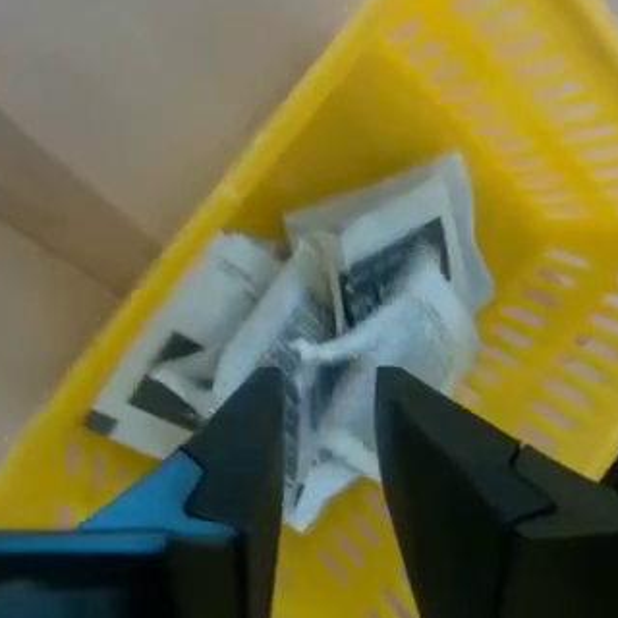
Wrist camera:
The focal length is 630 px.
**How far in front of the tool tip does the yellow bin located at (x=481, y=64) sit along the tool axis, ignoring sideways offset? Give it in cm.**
Roughly 6.0 centimeters

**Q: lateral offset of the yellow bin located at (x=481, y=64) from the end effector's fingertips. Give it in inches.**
1.4 inches right

